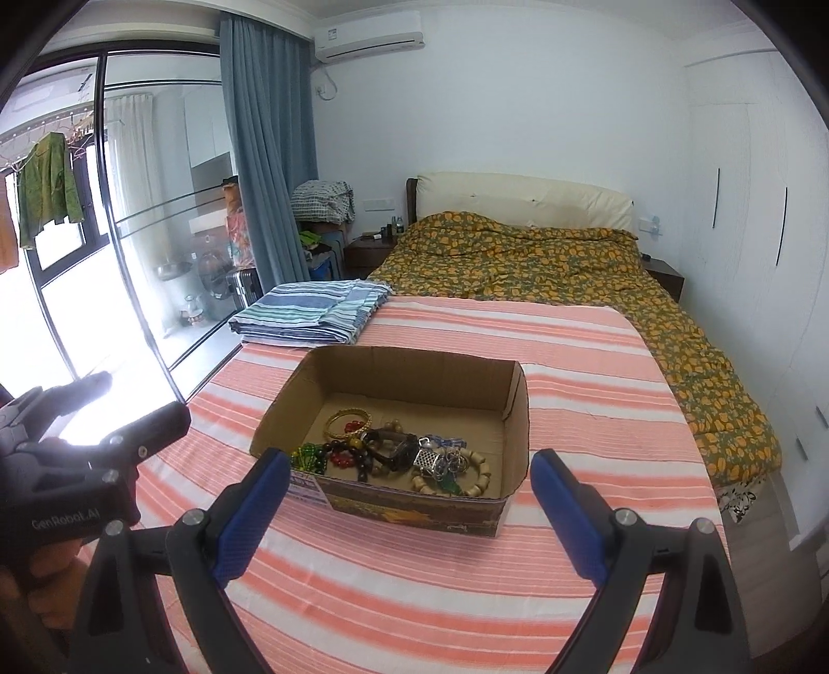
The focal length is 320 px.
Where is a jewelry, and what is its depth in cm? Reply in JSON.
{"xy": [363, 426], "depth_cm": 41.8}
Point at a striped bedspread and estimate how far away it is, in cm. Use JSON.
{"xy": [335, 593], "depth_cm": 25.0}
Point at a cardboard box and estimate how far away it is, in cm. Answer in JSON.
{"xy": [441, 394], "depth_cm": 44.7}
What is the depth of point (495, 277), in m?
1.641
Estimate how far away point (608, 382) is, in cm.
47.3
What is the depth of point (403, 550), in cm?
29.1
